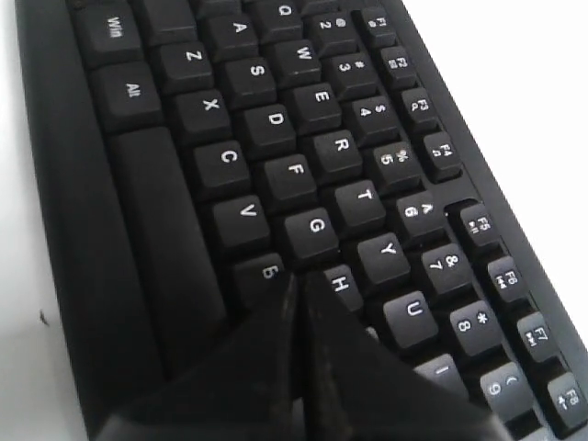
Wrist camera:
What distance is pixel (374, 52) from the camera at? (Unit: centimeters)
Estimated at 17.3 centimeters.
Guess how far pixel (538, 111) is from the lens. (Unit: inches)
I'd say 8.6 inches.
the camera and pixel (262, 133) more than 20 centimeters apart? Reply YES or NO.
NO
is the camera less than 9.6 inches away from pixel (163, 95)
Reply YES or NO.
YES
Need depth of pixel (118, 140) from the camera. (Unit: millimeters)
About 134 millimeters from the camera.
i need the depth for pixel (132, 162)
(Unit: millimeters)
132 millimeters.
